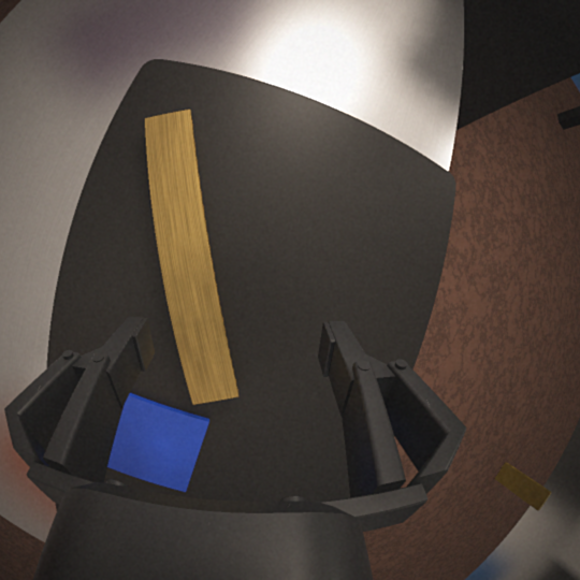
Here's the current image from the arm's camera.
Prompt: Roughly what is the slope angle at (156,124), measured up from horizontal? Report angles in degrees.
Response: 0

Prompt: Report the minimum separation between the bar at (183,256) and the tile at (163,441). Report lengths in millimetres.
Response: 17

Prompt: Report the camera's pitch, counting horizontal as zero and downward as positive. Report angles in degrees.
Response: 76

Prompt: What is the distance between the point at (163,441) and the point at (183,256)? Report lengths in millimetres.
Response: 148

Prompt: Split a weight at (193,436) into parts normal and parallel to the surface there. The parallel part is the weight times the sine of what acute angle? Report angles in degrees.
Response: 0

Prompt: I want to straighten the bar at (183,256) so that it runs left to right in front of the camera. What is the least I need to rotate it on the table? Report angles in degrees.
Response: 81

